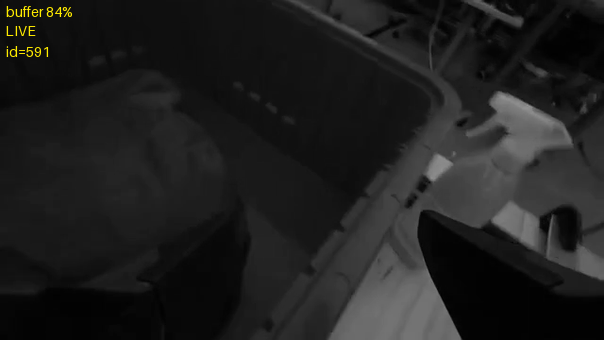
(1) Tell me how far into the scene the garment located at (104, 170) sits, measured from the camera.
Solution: 27.4 centimeters.
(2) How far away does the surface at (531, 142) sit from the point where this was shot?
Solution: 30.0 centimeters.
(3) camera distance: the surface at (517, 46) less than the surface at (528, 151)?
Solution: No.
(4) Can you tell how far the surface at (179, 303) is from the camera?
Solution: 6.7 centimeters.
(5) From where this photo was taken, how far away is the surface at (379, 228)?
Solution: 16.9 centimeters.
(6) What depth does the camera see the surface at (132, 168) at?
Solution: 27.4 centimeters.
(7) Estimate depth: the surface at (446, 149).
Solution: 202.3 centimeters.
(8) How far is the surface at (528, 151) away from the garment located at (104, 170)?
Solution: 40.9 centimeters.
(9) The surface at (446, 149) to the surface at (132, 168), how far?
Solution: 207.3 centimeters.
